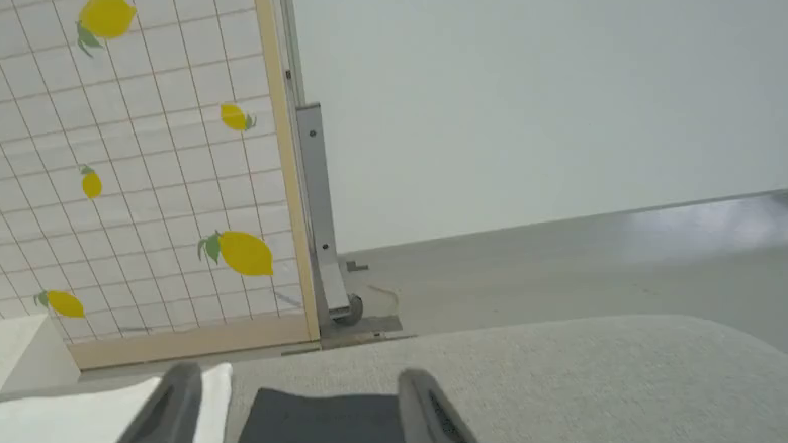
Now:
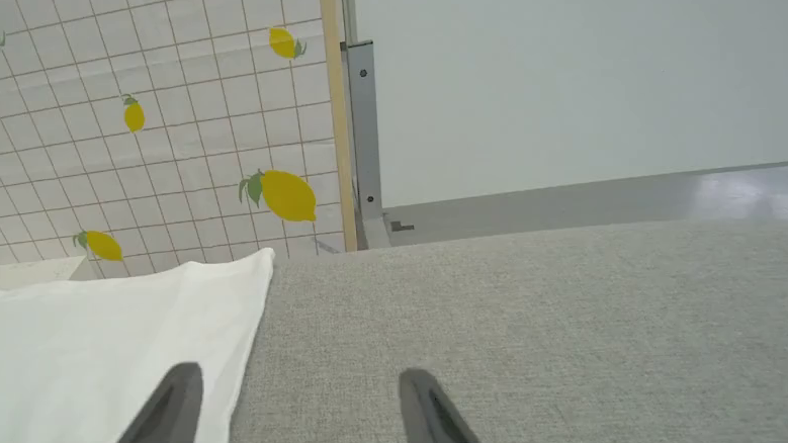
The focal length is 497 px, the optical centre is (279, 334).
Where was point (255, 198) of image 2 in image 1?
[214, 256]
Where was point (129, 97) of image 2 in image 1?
[86, 167]
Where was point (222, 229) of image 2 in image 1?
[182, 285]
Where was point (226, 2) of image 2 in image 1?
[176, 81]
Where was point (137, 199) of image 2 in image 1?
[97, 260]
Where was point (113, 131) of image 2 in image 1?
[71, 199]
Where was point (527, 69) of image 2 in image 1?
[463, 125]
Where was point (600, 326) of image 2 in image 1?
out of view
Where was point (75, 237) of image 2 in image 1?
[36, 296]
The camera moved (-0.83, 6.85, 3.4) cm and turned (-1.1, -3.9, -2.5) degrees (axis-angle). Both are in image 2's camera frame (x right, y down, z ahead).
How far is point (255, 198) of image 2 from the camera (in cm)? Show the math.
In image 1: (214, 256)
Lens distortion: small
With the camera's turn undone = (214, 256) rotated by (1.1, 3.9, 2.5) degrees = (252, 245)
Parallax in y = 245 - 198 = 47 px
Pixels from centre = 245 - 334 = -89 px
Depth = (focal length × move down - pixels from centre × move ahead) / parallax = (497 × 6.85 - (-89) × 3.4) / 47 = (3404.45 - (-302.6)) / 47 = 3707.05 / 47 = 78.9 cm
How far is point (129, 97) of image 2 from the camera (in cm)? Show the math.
In image 1: (86, 167)
Lens distortion: small
With the camera's turn undone = (86, 167) rotated by (1.1, 3.9, 2.5) degrees = (130, 153)
Parallax in y = 153 - 97 = 56 px
Pixels from centre = 153 - 334 = -181 px
Depth = (focal length × move down - pixels from centre × move ahead) / parallax = (497 × 6.85 - (-181) × 3.4) / 56 = (3404.45 - (-615.4)) / 56 = 4019.85 / 56 = 71.8 cm
